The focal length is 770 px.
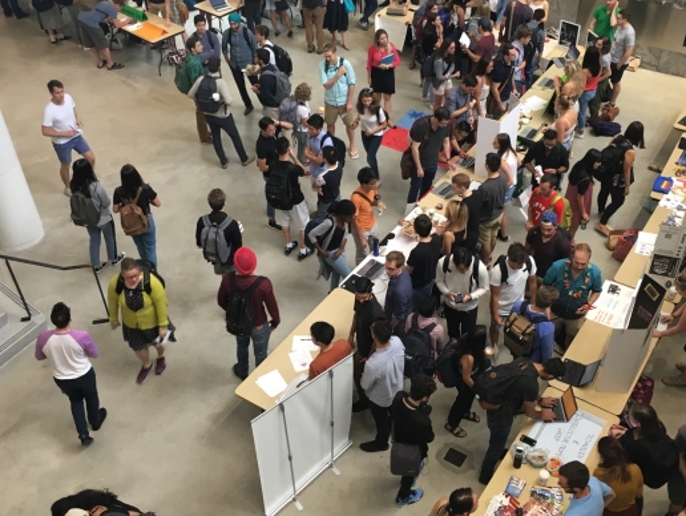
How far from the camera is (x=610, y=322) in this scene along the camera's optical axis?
6809 millimetres

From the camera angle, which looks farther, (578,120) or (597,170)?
(578,120)

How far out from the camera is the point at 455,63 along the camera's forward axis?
11.0 metres

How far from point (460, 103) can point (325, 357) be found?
14.9 ft

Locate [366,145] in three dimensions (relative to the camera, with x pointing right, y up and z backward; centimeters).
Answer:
(29, 140, -956)

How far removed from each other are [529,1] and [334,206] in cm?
611

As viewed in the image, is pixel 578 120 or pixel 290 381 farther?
pixel 578 120

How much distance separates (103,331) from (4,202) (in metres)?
1.95

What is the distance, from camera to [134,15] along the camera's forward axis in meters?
12.5

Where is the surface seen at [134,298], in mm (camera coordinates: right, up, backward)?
(-1770, -345, -6704)

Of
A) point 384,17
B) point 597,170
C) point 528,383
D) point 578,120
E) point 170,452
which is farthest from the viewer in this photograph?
point 384,17

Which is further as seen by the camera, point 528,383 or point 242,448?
point 242,448

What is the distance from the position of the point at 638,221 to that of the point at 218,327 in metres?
5.14

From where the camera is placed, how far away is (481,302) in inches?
326

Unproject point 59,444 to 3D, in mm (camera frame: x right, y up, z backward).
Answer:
(-2517, -1659, -7044)

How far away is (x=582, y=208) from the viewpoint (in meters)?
8.46

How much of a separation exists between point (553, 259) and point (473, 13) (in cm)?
718

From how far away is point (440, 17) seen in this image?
11.1m

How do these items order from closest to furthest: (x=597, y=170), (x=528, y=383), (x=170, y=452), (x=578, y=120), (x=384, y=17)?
(x=528, y=383) < (x=170, y=452) < (x=597, y=170) < (x=578, y=120) < (x=384, y=17)

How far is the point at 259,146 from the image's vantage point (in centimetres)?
830

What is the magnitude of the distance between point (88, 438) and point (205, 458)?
1069 millimetres

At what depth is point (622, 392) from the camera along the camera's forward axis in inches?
247

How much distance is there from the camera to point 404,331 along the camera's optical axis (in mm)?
6390
